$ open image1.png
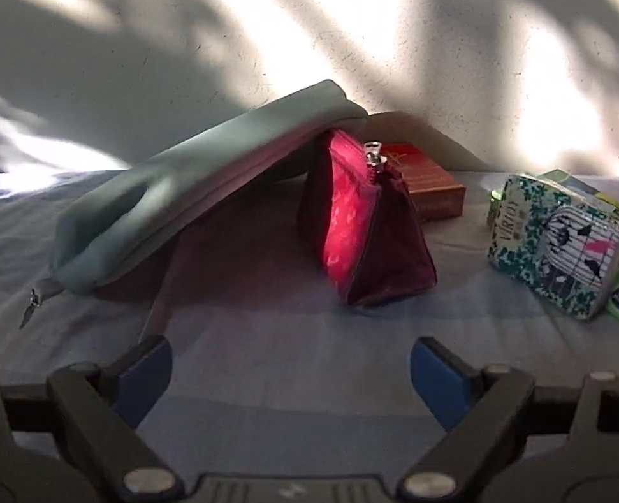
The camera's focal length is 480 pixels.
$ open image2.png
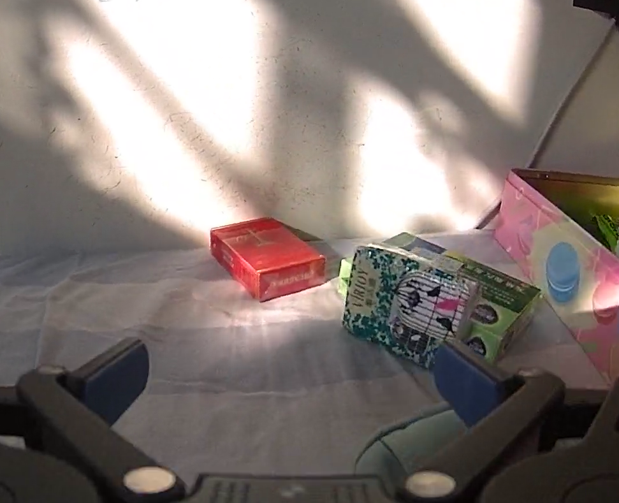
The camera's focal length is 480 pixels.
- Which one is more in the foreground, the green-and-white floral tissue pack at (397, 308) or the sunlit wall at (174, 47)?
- the green-and-white floral tissue pack
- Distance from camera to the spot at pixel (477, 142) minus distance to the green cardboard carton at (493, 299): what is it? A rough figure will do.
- about 13 cm
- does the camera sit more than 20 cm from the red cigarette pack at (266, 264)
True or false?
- true
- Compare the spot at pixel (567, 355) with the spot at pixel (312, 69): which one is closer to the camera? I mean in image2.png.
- the spot at pixel (567, 355)
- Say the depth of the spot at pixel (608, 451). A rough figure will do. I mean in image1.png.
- about 6 cm
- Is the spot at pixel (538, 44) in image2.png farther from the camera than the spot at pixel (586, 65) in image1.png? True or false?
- true
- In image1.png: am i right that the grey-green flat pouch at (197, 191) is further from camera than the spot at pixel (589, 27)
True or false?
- false
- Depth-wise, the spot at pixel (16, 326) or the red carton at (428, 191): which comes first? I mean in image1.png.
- the spot at pixel (16, 326)
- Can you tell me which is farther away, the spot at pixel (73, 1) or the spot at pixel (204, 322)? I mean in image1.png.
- the spot at pixel (73, 1)
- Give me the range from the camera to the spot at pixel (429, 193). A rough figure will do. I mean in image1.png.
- about 31 cm
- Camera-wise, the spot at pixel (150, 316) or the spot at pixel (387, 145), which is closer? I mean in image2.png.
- the spot at pixel (150, 316)
